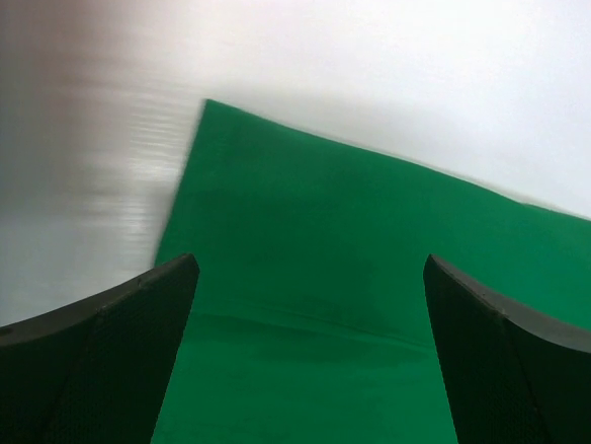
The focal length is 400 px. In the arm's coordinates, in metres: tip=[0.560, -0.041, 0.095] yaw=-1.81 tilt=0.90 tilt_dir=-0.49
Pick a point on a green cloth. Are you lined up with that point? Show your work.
Green cloth: pixel (307, 357)
Going straight down, the gripper lands at: (273, 243)
Offset right in the picture: about 0.020 m
Offset up in the picture: about -0.067 m
Picture right, in the arm's axes = (cos(yaw), sin(yaw)) = (cos(-1.81), sin(-1.81)) = (-0.237, -0.972)
Picture up, in the arm's axes = (-sin(yaw), cos(yaw)) = (0.972, -0.237)
Move = offset right * picture right + offset up * picture up = 0.020 * (-0.237, -0.972) + (-0.067) * (0.972, -0.237) = (-0.070, -0.004) m
Goal = tip + move = (0.560, -0.041) + (-0.070, -0.004) = (0.490, -0.045) m
Distance to move = sqrt((-0.070)^2 + (-0.004)^2) = 0.070 m
Lined up (within 0.02 m)? 0.070 >= 0.02, so no
